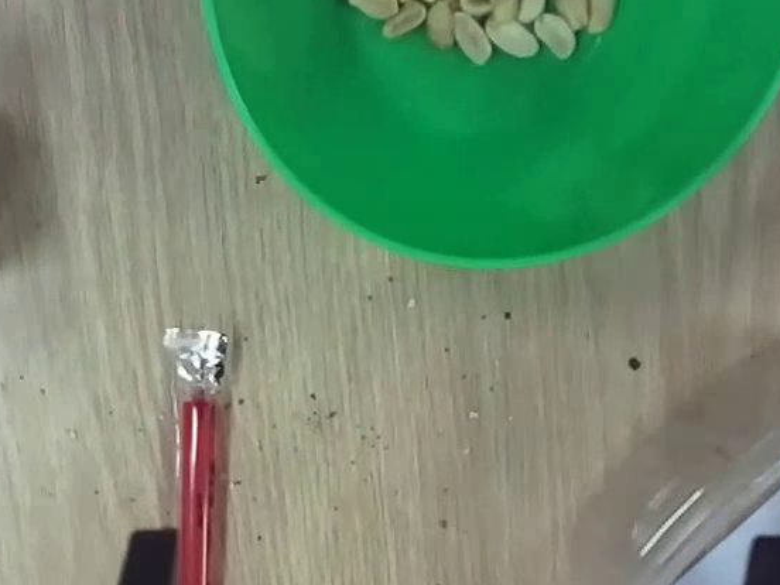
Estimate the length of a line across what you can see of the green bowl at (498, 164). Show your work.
True size ~ 14.2 cm
Edge pixels: (233, 98), (773, 98)
Size in pixels = 773 - 233 = 540 px
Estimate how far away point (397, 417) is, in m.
0.367
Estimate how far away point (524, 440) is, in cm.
36.7
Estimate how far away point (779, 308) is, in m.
0.353
